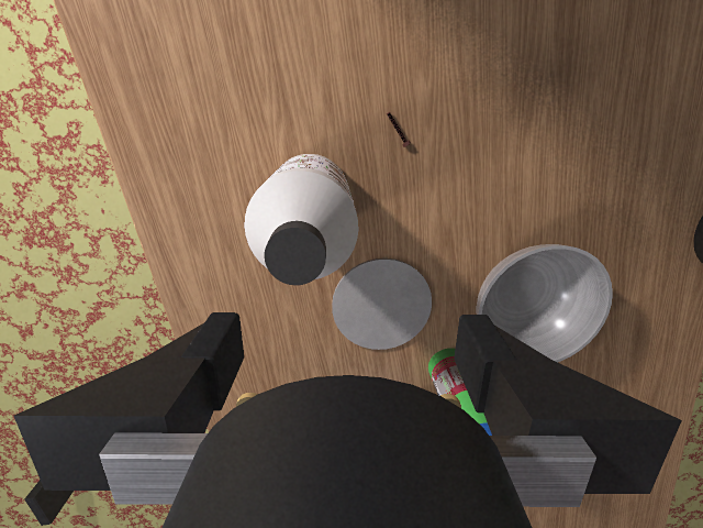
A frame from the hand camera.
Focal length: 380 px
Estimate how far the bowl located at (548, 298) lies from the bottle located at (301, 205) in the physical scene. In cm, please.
30.4 centimeters

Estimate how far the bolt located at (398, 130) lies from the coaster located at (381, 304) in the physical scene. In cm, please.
16.6 centimeters

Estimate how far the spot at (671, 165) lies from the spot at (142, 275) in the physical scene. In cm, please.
126.3 centimeters

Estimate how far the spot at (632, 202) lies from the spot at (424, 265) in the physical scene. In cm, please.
20.7 centimeters

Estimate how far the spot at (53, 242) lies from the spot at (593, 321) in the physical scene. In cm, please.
135.8 centimeters

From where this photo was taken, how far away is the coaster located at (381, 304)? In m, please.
Roughly 0.383 meters.

